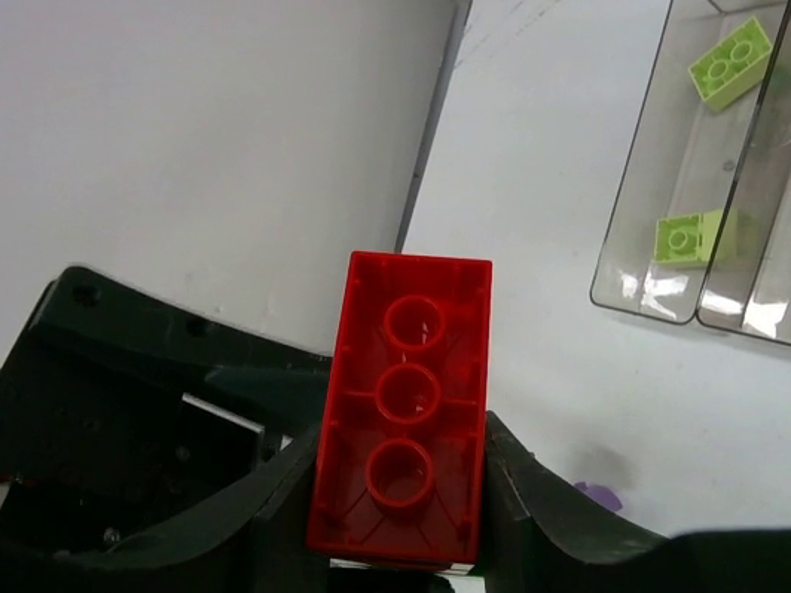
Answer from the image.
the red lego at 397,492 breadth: 3 centimeters
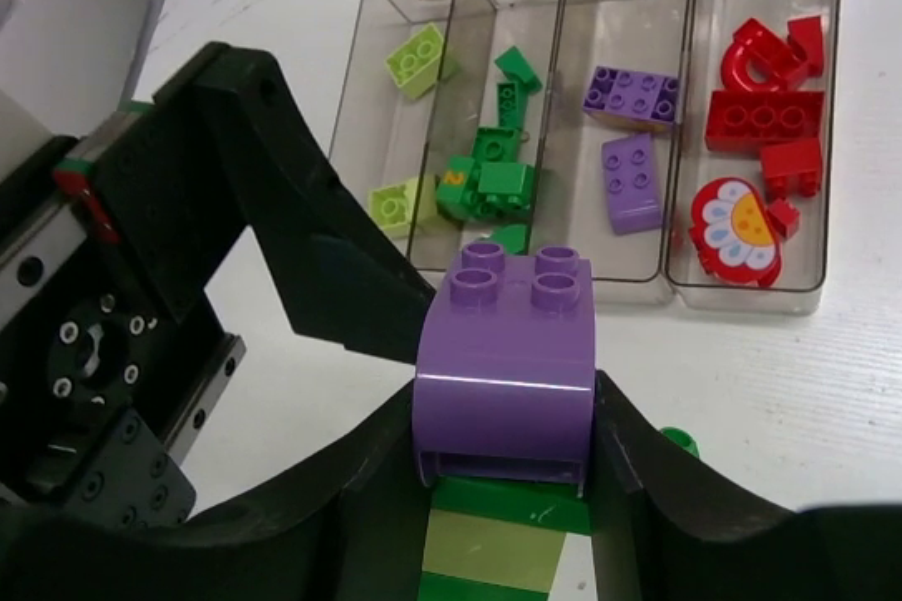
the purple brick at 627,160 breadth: 3 centimeters
